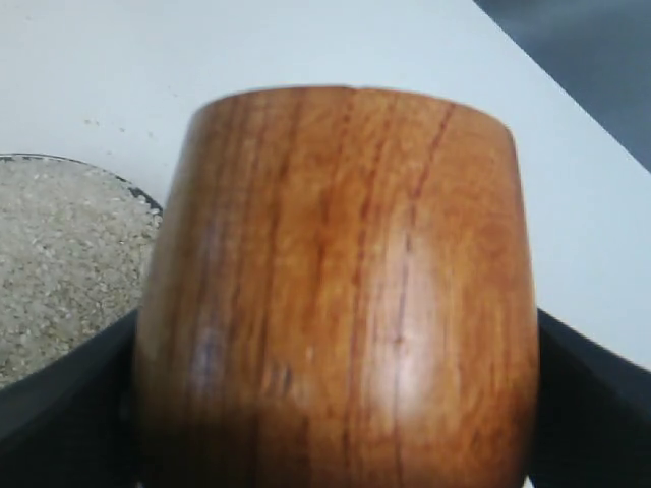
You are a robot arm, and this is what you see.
depth reading for the spot at pixel x=158, y=193 (centimetres) ... 32.8
depth to the spot at pixel x=191, y=472 (centimetres) ... 7.3
depth at the spot at pixel x=453, y=428 (centimetres) ... 7.1
the spot at pixel x=133, y=264 depth (centimetres) ... 26.5
range the spot at pixel x=133, y=264 to the spot at pixel x=191, y=472 (centimetres) ... 20.9
